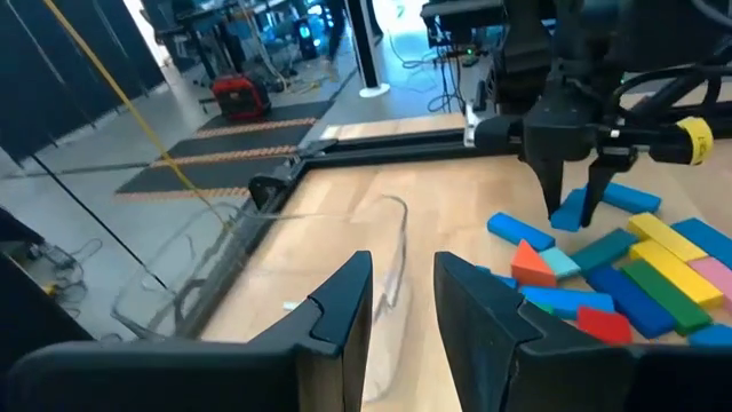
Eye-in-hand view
1. Suppose a gust pushed the short blue block at (x=565, y=299) rightward in the camera's view. Would that bring it nearer to the long green block at (x=687, y=313) side to side?
yes
2. Going sideways from the left border of the picture to the long green block at (x=687, y=313), would the path cross the short blue block at (x=565, y=299)'s horizontal position?
yes
